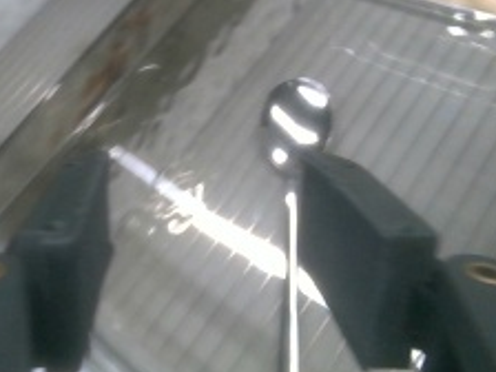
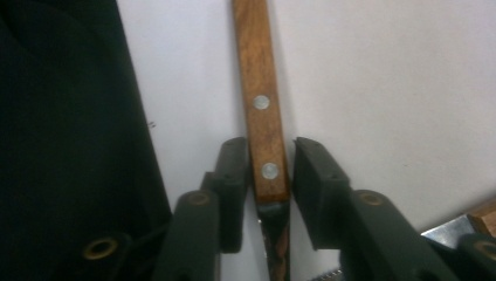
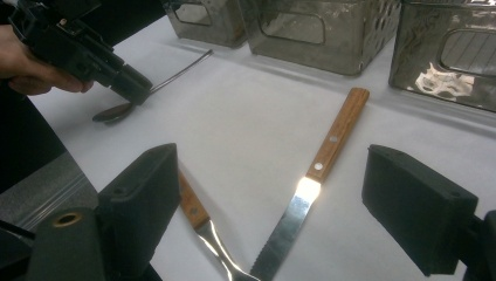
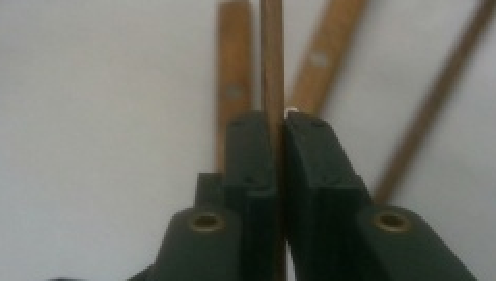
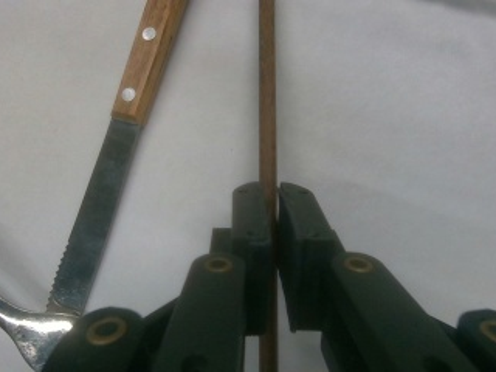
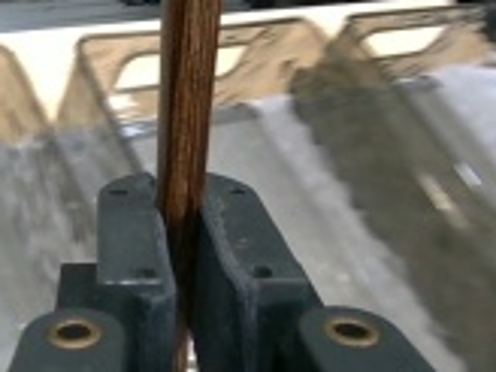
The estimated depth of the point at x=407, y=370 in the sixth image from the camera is 6.8 cm.
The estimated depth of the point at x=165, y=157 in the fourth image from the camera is 18.6 cm.
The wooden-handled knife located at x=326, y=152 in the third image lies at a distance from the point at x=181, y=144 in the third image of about 13.9 cm.
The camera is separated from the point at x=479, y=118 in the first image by 25.8 cm.
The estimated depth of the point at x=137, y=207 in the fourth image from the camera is 17.8 cm.
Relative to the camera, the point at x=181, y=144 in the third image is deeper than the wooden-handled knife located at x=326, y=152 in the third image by 6.1 cm.
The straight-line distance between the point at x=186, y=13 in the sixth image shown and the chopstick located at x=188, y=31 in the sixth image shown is 0.2 cm.
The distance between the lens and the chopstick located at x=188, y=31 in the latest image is 8.2 cm.
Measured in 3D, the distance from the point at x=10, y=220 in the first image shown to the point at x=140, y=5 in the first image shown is 12.0 cm.
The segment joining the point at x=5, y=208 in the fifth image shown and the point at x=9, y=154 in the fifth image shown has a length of 2.4 cm.
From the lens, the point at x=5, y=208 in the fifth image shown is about 13.6 cm away.
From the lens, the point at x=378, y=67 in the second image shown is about 11.6 cm away.
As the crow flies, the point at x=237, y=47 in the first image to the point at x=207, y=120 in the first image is 5.3 cm.
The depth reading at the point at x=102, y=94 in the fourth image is 20.9 cm.
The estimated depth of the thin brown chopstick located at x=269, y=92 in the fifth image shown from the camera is 13.7 cm.
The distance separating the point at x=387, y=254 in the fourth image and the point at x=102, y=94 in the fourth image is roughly 17.3 cm.
